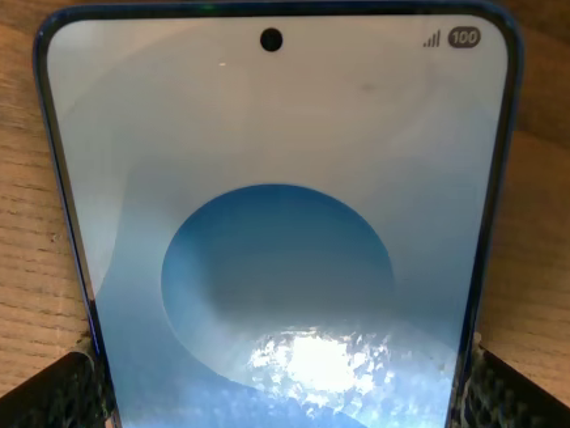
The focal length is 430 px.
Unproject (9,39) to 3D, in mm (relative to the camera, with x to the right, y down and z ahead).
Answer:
(-48, -30, 73)

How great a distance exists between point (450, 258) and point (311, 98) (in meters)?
0.036

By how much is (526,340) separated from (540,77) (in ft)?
0.184

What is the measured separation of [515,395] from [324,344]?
0.115 ft

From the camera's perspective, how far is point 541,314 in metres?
0.090

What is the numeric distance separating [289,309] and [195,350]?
0.021m

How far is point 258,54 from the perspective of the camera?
0.062 meters

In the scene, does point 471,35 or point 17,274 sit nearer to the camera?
point 471,35

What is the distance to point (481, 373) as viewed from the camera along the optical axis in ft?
0.278

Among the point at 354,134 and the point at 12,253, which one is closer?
the point at 354,134

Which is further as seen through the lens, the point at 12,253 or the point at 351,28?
the point at 12,253

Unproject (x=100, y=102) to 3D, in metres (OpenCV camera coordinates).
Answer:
(-0.029, -0.017, 0.066)

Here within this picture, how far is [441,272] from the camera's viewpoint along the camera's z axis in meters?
0.074

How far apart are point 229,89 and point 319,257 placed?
0.032 meters

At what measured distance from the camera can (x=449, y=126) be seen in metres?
0.064

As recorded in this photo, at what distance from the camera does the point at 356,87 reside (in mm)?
63

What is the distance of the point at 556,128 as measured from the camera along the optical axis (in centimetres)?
7.6

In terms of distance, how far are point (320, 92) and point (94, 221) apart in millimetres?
44

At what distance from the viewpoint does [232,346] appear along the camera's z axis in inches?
3.24

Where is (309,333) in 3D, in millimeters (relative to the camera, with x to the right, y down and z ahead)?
(5, 23, 80)

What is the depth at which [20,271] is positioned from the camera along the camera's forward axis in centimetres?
9.0
